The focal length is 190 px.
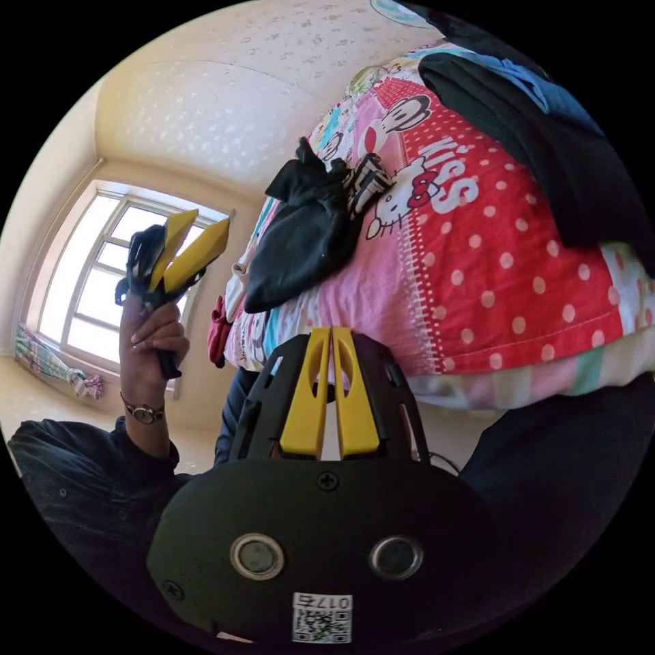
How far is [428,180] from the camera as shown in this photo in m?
0.10

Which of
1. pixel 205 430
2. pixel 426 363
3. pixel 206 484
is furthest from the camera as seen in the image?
pixel 205 430

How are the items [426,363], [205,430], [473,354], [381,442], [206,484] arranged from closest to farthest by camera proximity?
[206,484]
[381,442]
[473,354]
[426,363]
[205,430]

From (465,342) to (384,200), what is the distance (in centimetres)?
13.2

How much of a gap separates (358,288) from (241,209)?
209.0 cm

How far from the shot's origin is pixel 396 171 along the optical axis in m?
0.14

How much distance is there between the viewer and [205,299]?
1449 mm

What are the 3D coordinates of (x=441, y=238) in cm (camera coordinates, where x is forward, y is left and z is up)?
(9.1, -6.6, 5.5)

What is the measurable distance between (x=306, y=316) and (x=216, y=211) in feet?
6.68

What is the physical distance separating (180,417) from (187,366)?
17.77 inches

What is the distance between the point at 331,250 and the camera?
0.16 metres

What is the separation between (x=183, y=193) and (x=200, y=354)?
5.308 ft

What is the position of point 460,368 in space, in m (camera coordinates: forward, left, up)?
(0.090, -0.074, -0.020)

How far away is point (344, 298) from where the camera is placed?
0.16 m

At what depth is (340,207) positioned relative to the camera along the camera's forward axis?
0.16 metres

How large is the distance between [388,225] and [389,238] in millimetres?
14

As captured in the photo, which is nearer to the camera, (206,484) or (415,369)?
(206,484)

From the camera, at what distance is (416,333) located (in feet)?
0.35

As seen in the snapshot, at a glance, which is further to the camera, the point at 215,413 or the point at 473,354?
the point at 215,413

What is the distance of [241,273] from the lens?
2.166 ft

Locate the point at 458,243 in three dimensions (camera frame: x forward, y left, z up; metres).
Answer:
(0.083, -0.071, 0.049)

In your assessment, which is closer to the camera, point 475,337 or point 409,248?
point 475,337

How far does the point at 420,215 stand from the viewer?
0.339 feet
